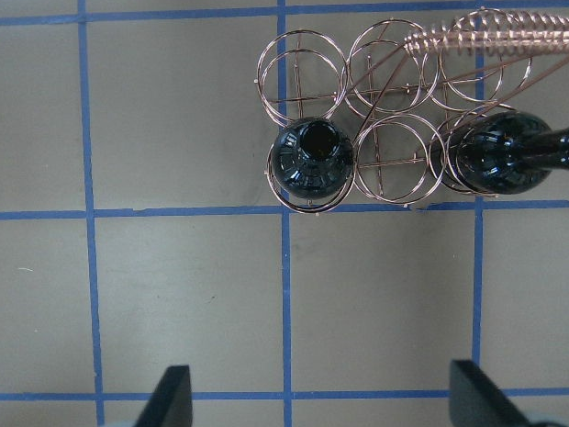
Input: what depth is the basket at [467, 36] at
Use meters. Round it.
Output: 0.19 meters
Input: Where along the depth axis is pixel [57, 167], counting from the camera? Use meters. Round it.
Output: 0.53 meters
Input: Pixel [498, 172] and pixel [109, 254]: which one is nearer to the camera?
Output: pixel [498, 172]
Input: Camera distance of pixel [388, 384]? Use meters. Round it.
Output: 0.54 meters
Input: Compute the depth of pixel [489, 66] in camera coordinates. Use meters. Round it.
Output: 0.50 meters
